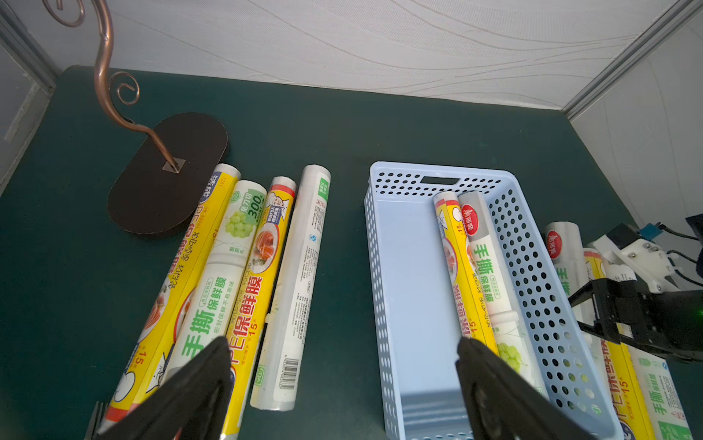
Looking through the camera, how would the basket at pixel [418, 333] have to move, left/right, up/down and forward/back, to end up at the white roll at pixel [274, 390]?

0.179 m left, 0.014 m down and 0.092 m back

Is the white roll under 0.03 m across? Write 1 for yes and 0 for no.

0

